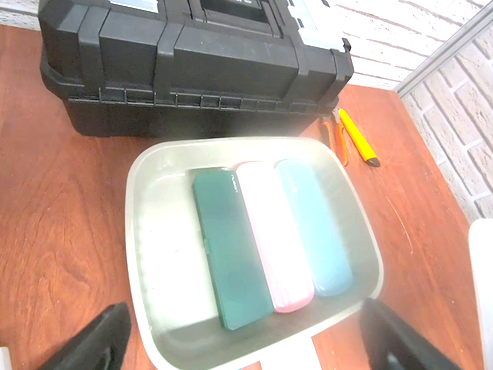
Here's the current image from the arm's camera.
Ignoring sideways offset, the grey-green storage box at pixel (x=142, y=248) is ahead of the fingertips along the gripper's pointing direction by 179 mm.
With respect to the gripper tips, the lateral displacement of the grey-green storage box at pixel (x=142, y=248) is 133 mm left.
